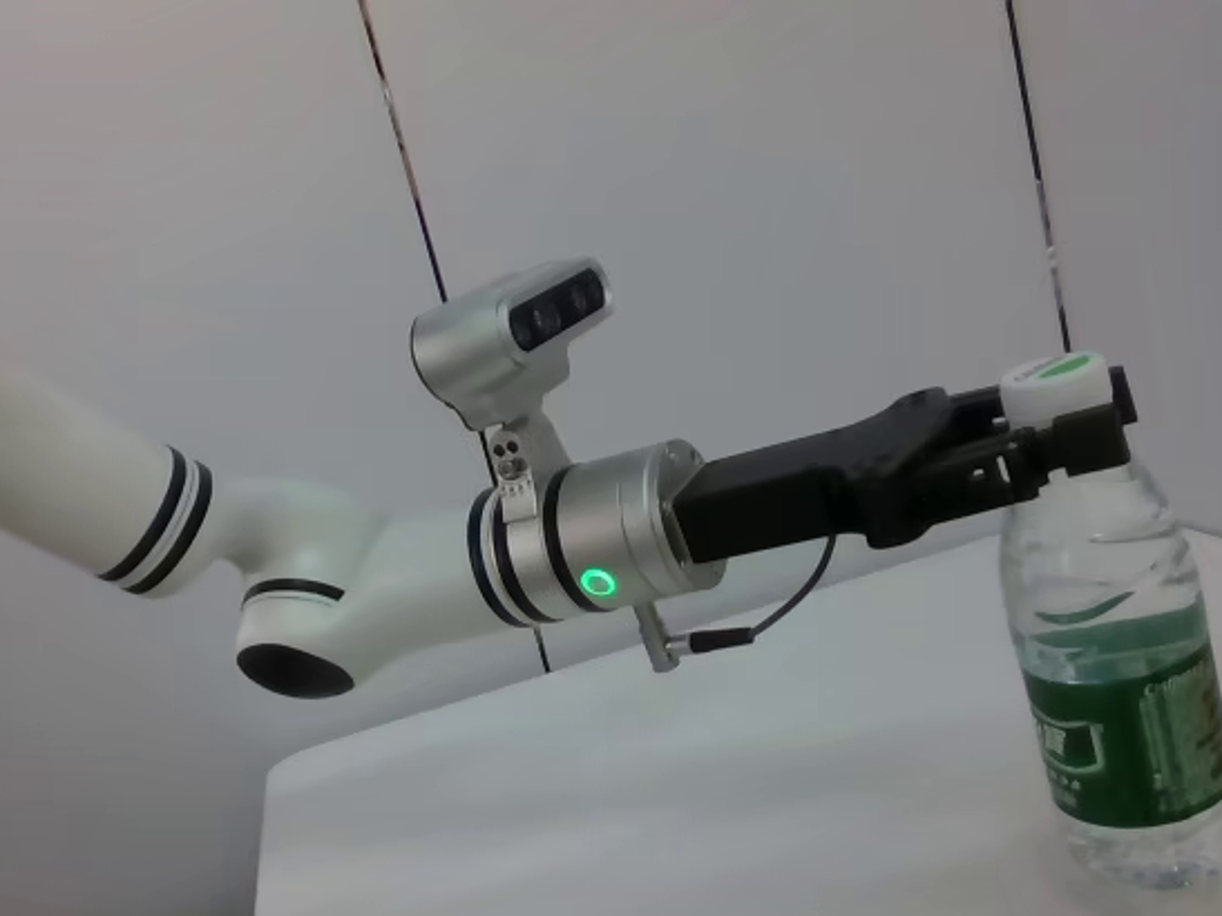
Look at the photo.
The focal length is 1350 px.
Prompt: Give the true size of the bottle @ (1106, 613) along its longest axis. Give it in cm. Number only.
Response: 14.6

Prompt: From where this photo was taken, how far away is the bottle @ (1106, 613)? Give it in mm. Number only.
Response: 448

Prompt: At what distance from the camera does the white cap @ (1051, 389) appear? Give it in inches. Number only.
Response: 17.7

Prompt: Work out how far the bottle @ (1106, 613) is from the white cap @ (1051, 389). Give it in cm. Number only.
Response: 7.6

